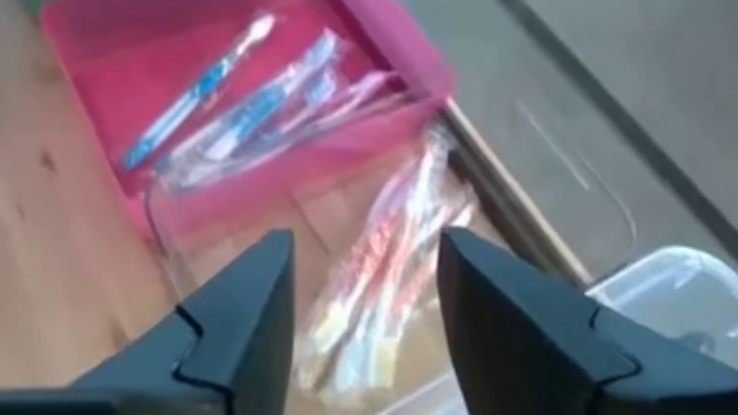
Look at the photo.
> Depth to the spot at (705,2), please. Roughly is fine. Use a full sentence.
The spot at (705,2) is at a depth of 2.15 meters.
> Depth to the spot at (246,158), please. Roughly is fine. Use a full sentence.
The spot at (246,158) is at a depth of 0.45 meters.
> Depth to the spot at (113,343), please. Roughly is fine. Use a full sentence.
The spot at (113,343) is at a depth of 0.39 meters.
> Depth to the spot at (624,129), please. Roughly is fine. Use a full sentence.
The spot at (624,129) is at a depth of 1.79 meters.
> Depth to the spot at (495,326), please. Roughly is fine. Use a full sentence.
The spot at (495,326) is at a depth of 0.09 meters.
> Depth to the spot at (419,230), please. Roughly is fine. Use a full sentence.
The spot at (419,230) is at a depth of 0.43 meters.
